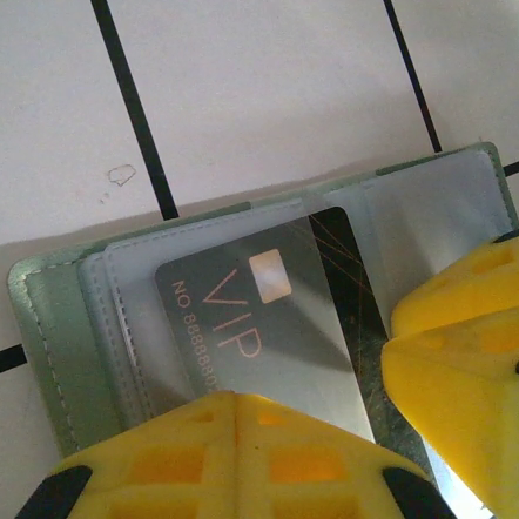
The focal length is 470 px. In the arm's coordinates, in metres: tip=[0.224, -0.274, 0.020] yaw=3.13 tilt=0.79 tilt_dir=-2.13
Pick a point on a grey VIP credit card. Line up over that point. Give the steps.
Grey VIP credit card: pixel (284, 329)
Where the gripper would land: (202, 409)
Offset right in the picture ≈ 0.015 m
Offset up in the picture ≈ 0.018 m
Picture right, in the arm's axes = (cos(yaw), sin(yaw)) = (cos(3.13), sin(3.13)) = (-1.000, 0.012)
Picture up, in the arm's axes = (-sin(yaw), cos(yaw)) = (-0.012, -1.000)
Move = offset right × picture right + offset up × picture up = 0.015 × (-1.000, 0.012) + 0.018 × (-0.012, -1.000) = (-0.015, -0.018) m
New position = tip + move = (0.224, -0.274) + (-0.015, -0.018) = (0.209, -0.292) m
Length of the move = √((-0.015)² + (-0.018)²) = 0.023 m
Lined up before the move (within 0.02 m)? 0.023 ≥ 0.02, so no
